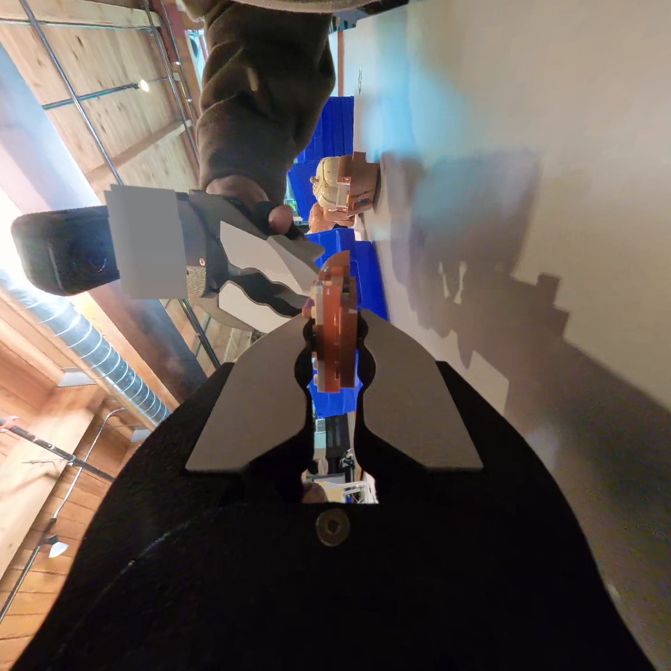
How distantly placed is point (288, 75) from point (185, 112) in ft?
20.685

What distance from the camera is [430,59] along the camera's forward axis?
0.180 metres

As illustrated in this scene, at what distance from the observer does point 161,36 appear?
4.104 m

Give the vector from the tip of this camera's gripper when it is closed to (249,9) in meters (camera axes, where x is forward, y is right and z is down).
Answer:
(0.082, -0.068, -0.251)

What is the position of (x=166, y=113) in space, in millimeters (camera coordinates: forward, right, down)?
(4550, -2731, -3584)

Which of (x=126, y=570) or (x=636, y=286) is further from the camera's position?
(x=636, y=286)

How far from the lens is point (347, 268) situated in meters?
0.139

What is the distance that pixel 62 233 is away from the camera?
15.3cm

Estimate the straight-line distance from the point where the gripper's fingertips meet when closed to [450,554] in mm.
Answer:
110

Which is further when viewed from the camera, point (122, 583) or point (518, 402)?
point (518, 402)

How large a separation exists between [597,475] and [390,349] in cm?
6.8

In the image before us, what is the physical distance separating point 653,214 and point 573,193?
25mm

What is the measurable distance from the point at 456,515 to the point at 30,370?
11.725 ft

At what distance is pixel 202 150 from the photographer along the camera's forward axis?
10.04 inches

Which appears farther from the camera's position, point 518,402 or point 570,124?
point 518,402

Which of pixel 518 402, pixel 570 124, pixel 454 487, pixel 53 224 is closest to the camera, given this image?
pixel 454 487

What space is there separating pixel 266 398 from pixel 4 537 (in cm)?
314.8

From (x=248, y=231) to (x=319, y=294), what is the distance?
0.345 feet

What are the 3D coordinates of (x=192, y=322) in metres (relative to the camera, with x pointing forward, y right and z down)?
(4.516, -2.301, -0.210)

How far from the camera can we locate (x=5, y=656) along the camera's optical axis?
6.906 ft

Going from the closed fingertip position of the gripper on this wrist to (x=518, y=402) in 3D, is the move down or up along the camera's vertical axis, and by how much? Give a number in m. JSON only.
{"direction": "down", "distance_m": 0.036}

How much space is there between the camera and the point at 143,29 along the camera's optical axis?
12.916 ft

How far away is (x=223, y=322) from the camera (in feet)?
0.755

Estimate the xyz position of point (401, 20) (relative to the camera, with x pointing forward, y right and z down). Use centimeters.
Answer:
(23.3, 5.4, -26.0)

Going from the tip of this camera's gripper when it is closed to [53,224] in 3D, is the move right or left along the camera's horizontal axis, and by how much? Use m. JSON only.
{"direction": "left", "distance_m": 0.149}

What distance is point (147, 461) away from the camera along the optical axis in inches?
2.54

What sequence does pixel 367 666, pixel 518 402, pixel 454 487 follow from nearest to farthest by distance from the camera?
pixel 367 666 < pixel 454 487 < pixel 518 402
